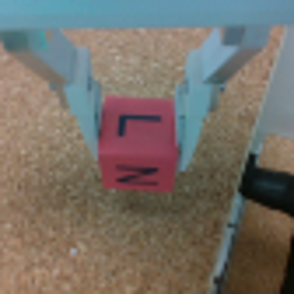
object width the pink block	3 cm
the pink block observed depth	17 cm
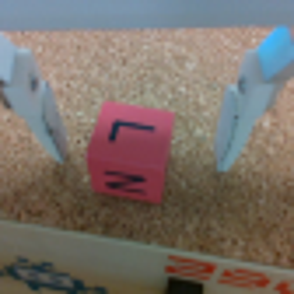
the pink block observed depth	16 cm
